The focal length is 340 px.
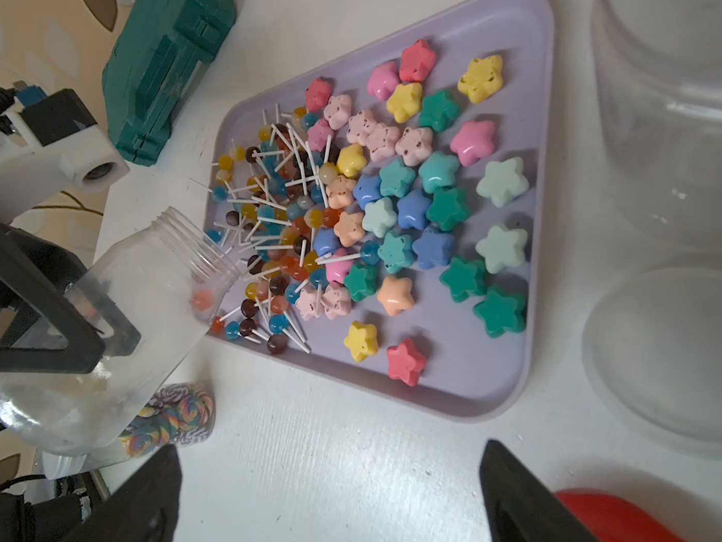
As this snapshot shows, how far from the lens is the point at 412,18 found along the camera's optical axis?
0.806ft

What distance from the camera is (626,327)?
16.3 centimetres

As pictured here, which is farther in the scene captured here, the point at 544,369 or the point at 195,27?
the point at 195,27

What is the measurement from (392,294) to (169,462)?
14.8 cm

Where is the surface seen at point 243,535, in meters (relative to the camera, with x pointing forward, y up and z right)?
(0.275, -0.202, -0.098)

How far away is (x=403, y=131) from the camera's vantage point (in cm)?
23.4

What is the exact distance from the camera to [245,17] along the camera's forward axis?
372 millimetres

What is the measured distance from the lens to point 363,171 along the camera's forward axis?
0.248 metres

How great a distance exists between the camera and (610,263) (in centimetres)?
16.9

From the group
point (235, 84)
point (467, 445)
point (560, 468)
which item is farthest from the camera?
point (235, 84)

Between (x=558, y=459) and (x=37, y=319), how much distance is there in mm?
269

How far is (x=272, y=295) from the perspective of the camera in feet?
0.906

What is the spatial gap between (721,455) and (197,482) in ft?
1.184

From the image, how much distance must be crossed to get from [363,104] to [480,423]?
210 millimetres

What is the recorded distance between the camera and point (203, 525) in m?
0.304

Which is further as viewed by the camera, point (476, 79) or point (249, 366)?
point (249, 366)

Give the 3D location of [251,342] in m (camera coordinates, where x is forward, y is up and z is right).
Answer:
(0.291, -0.057, -0.096)

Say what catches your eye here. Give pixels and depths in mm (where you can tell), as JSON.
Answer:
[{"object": "clear jar", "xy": [118, 329]}, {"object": "candies", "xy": [349, 229], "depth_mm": 233}, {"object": "lavender tray", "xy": [466, 383], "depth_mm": 195}]
